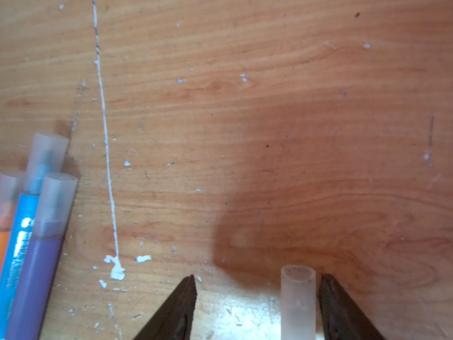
* **shift to point the jaws at the blue felt-tip pen at (49, 149):** 13 cm to the left; 4 cm up
* **the purple felt-tip pen at (59, 185) fingertip range:** 13 cm
* **fingers to the blue felt-tip pen at (49, 149) forward along the gripper's pointing direction:** 6 cm
